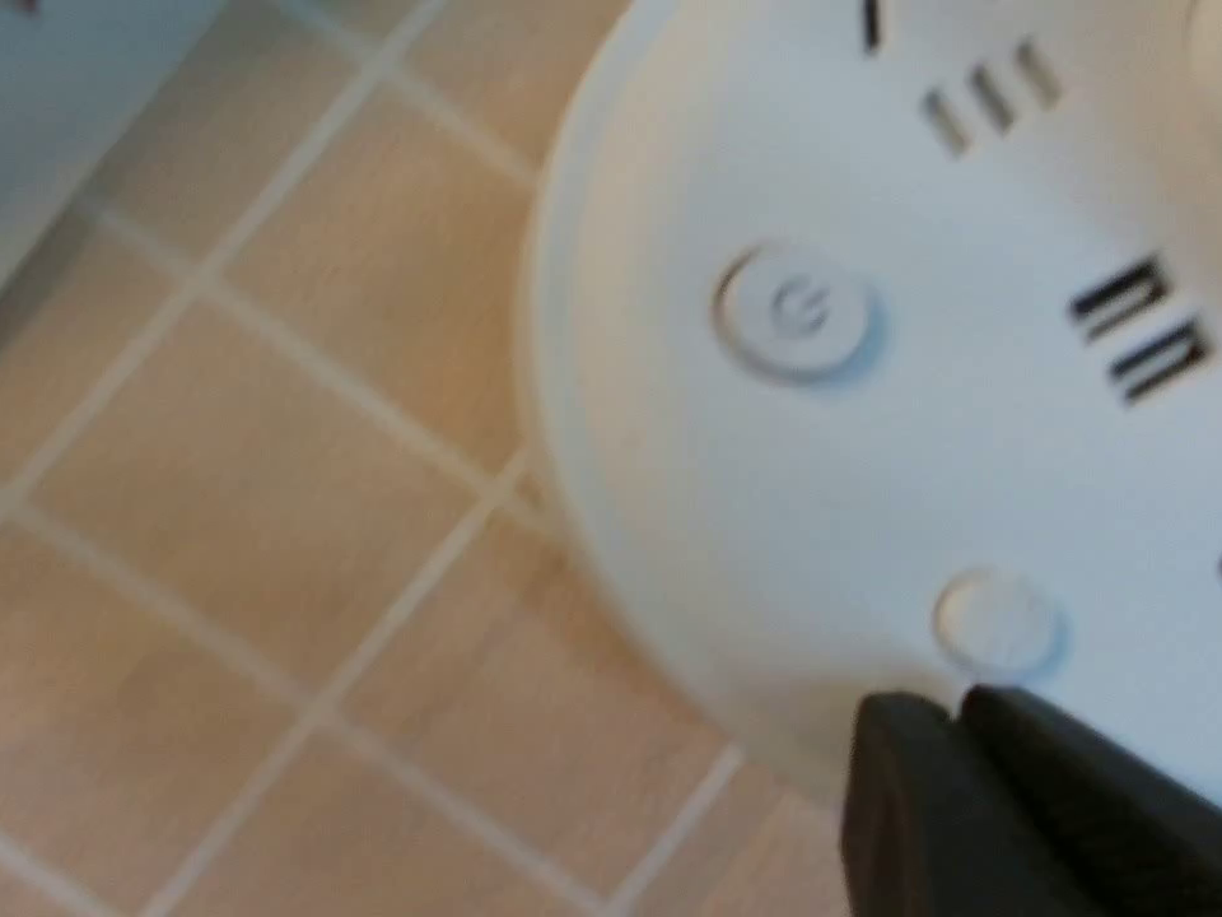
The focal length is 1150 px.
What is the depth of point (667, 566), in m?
0.13
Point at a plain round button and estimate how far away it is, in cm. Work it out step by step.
Position in the image: (993, 622)
Edge pixels: (946, 587), (1044, 666)
Span in the image = sqrt((1044 - 946)**2 + (666 - 587)**2) = 126 px
True span ~ 1.4 cm
Depth = focal length * true span / span in the image = 1150 * 1.4 / 126 = 12.8 cm
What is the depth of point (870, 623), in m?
0.13
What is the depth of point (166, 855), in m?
0.15
